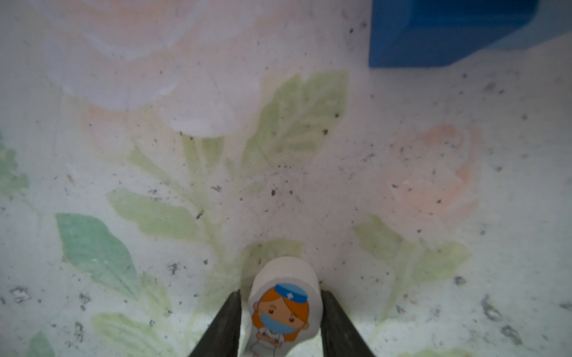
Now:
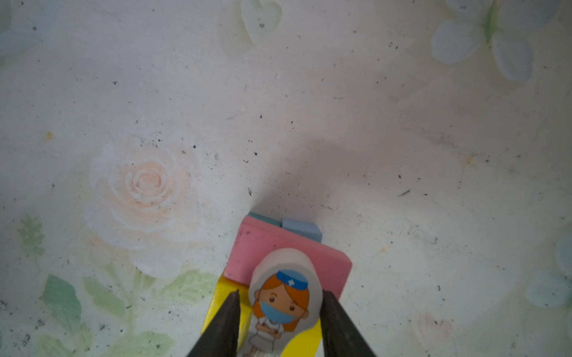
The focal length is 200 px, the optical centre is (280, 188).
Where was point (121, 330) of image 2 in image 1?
[204, 262]
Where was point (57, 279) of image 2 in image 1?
[70, 217]
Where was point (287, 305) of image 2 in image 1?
moved
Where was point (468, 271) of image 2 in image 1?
out of view
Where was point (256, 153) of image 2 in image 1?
out of view
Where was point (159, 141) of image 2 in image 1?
out of view
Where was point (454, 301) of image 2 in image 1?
out of view
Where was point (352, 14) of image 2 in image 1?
out of view
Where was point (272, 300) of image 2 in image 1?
moved
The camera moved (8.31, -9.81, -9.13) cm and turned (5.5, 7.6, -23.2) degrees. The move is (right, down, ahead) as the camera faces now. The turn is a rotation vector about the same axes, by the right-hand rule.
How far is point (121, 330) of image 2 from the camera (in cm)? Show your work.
Same point in image 1: (204, 262)
Lens distortion: small, but non-square pixels can throw off triangulation
Depth ~ 18.2 cm
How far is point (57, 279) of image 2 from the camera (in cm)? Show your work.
Same point in image 1: (70, 217)
Lens distortion: small, but non-square pixels can throw off triangulation
Depth ~ 17.7 cm
